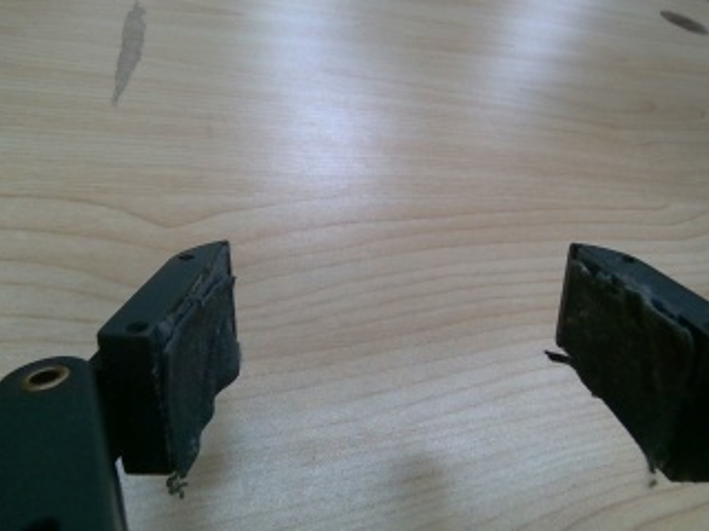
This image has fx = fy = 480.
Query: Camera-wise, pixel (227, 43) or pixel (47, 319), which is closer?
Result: pixel (47, 319)
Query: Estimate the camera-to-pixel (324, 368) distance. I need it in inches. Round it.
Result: 5 in
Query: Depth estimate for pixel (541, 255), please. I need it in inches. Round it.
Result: 7 in
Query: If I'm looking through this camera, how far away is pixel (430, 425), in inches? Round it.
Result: 5 in
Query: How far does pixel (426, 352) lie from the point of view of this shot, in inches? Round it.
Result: 6 in
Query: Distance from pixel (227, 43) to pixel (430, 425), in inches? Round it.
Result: 8 in
